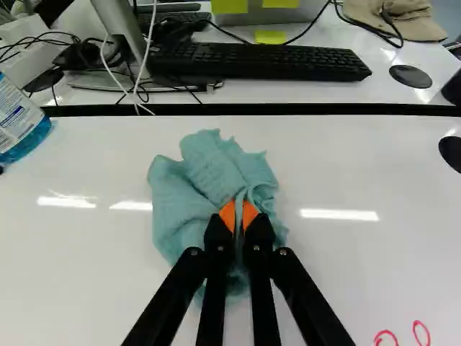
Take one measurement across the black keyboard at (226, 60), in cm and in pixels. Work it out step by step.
Real size ≈ 42.9 cm
Opposite edges: (151, 58), (365, 65)
Apparent size = √((365 - 151)² + (65 - 58)²) = 214 px
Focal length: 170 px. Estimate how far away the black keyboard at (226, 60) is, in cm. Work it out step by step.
Depth = focal length · real size / apparent size = 170 · 42.9 / 214 = 34.1 cm
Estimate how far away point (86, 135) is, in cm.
29.5
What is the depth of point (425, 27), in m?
0.442
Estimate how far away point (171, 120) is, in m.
0.310
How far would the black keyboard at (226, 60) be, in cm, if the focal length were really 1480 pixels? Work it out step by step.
Depth = focal length · real size / apparent size = 1480 · 42.9 / 214 = 296.7 cm
